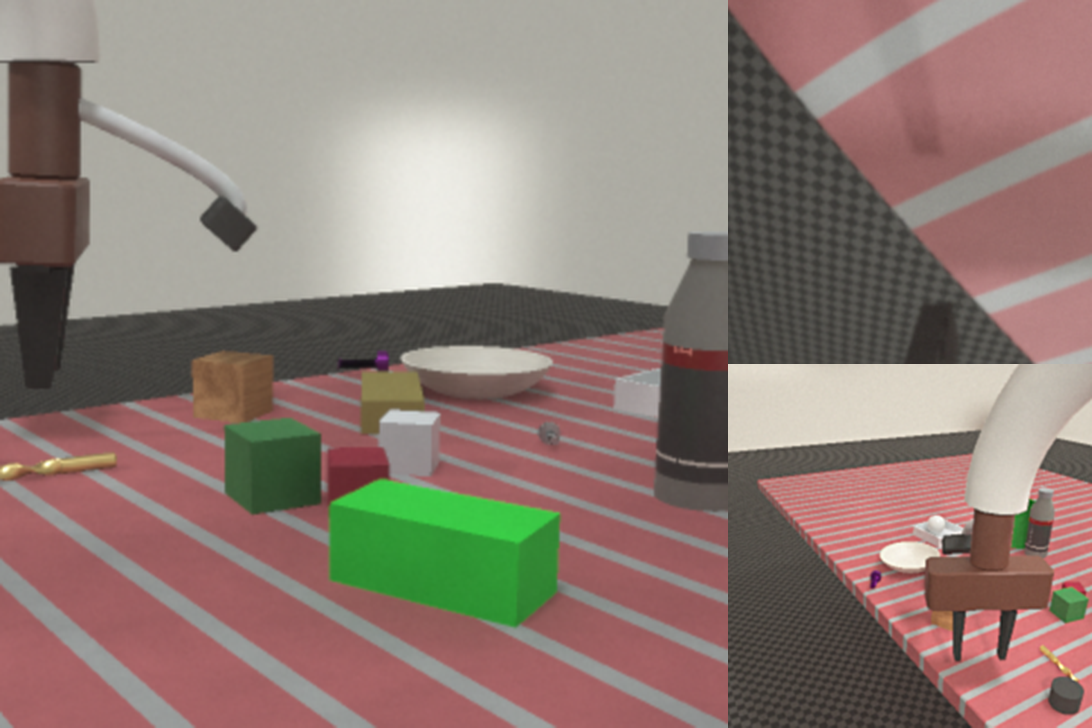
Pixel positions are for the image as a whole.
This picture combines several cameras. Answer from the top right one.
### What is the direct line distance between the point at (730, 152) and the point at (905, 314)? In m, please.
I get 0.515 metres.

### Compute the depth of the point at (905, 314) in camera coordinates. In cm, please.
Roughly 117.5 centimetres.

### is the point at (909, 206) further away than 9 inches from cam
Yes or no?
No

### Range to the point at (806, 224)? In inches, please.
41.8 inches.

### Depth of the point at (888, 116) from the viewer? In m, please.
Somewhere near 0.151 metres.

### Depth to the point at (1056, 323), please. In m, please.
That's 0.190 metres.

